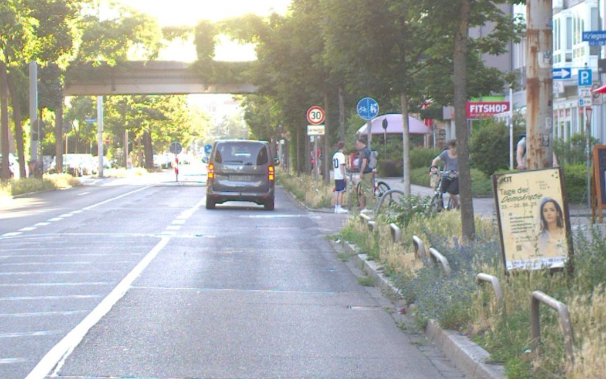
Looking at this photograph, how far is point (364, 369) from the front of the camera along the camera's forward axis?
14784 mm

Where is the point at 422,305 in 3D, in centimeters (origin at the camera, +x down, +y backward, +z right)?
(114, -2001, 119)

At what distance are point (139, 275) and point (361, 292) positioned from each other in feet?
10.2

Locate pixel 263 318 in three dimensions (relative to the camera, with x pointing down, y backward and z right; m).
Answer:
(1.21, -18.99, -0.37)

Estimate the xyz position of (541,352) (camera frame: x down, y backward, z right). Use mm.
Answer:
(1130, -14075, 1670)

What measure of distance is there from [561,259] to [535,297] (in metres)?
0.76

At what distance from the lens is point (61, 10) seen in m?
71.2

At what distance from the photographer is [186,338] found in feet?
55.3

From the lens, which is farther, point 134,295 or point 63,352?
point 134,295

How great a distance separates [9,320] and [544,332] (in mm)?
5551

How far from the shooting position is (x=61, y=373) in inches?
554

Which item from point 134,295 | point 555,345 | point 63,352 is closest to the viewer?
point 555,345

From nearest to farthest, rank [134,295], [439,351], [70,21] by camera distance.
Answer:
[439,351], [134,295], [70,21]

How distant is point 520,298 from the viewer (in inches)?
640

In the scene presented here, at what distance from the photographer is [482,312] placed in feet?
54.6

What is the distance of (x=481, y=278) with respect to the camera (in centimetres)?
1669

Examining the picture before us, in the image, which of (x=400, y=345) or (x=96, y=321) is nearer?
(x=400, y=345)

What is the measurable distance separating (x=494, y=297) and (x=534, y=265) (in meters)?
1.09

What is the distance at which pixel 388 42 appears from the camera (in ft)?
104

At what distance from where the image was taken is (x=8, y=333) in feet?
55.9

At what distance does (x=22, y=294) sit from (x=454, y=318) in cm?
623

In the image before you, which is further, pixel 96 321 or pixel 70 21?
pixel 70 21

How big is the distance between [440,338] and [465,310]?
92 centimetres
